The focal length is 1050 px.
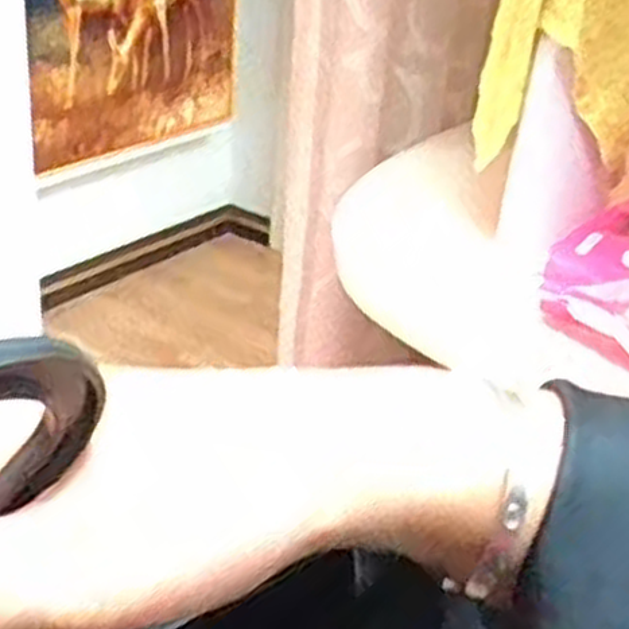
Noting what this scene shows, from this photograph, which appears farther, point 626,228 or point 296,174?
point 296,174

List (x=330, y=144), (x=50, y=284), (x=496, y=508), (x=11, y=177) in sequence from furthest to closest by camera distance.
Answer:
(x=50, y=284), (x=11, y=177), (x=330, y=144), (x=496, y=508)

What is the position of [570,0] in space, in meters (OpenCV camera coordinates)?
(0.154, -0.189, 0.625)

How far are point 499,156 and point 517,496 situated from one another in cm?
49.6

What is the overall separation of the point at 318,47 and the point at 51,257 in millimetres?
1358

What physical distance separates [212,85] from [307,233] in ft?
6.538

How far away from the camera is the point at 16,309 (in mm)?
2086

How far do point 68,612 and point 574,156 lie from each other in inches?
21.07

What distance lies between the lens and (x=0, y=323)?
6.766ft

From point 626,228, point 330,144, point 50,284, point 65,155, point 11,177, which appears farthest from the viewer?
point 65,155

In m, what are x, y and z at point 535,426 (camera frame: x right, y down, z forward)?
(0.054, 0.027, 0.253)

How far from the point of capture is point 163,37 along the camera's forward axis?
8.681 feet

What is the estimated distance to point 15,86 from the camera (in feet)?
6.178

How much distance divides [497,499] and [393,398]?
3.7cm

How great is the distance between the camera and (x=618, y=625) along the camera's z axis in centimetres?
24.7

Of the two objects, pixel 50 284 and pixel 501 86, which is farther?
pixel 50 284

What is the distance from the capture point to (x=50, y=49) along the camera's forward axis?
2.410 meters

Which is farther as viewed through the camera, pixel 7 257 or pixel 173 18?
pixel 173 18

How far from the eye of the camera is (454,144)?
750 millimetres

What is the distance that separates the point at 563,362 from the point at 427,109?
377 mm

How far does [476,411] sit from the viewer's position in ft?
0.836

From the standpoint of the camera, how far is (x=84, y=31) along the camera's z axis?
2418 mm

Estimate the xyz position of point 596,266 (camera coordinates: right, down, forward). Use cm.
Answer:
(17.2, -3.0, 63.6)
